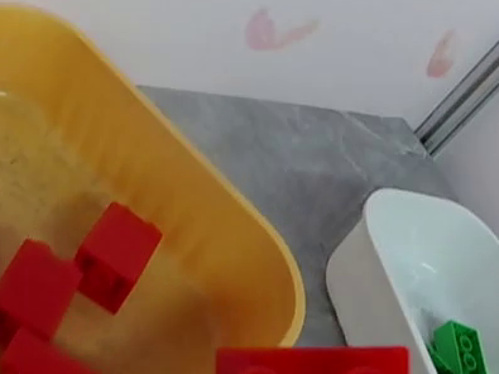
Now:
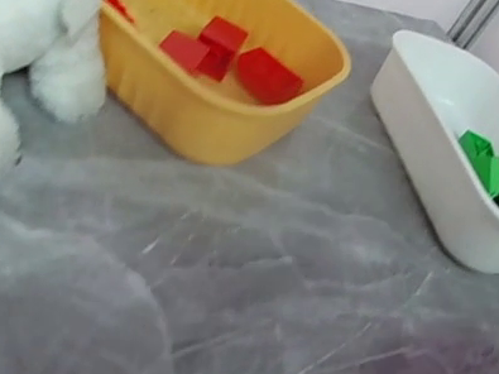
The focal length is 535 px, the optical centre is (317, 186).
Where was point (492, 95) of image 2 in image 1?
[480, 259]
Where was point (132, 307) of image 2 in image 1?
out of view
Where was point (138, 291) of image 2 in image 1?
out of view
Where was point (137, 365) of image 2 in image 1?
out of view
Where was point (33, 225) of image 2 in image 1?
out of view
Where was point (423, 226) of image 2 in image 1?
out of view
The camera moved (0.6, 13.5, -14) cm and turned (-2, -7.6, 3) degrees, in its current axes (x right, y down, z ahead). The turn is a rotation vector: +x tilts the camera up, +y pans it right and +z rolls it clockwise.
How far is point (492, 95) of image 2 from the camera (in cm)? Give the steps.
Match in image 1: (480, 259)
Lens distortion: too large to triangulate
Estimated depth ≈ 54.3 cm
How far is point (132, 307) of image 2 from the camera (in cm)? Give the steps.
Match in image 1: out of view, so can't triangulate
Estimated depth ≈ 25.4 cm
